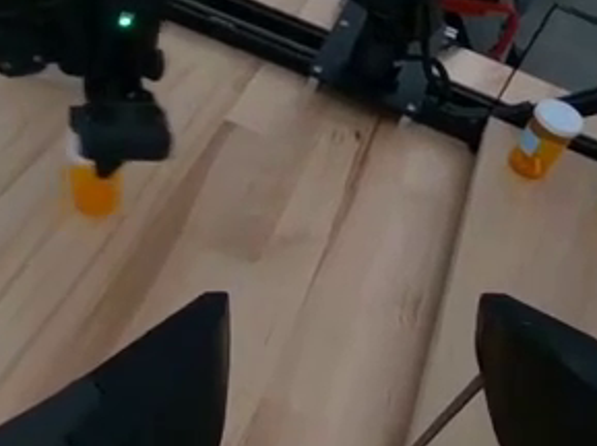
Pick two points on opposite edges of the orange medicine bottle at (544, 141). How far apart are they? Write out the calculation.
Actual size: about 7.8 cm
Edge pixels: (524, 177), (566, 103)
Size in pixels = sqrt((566 - 524)^2 + (177 - 103)^2) = 85 px
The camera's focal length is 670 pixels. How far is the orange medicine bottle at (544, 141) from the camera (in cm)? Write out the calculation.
Distance from the camera = focal length * actual size / size in pixels = 670 * 7.8 / 85 = 61.5 cm
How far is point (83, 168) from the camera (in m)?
0.509
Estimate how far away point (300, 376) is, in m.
0.496
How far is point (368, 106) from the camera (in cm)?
73.8
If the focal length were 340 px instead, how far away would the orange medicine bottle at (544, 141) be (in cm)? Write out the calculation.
Distance from the camera = focal length * actual size / size in pixels = 340 * 7.8 / 85 = 31.2 cm
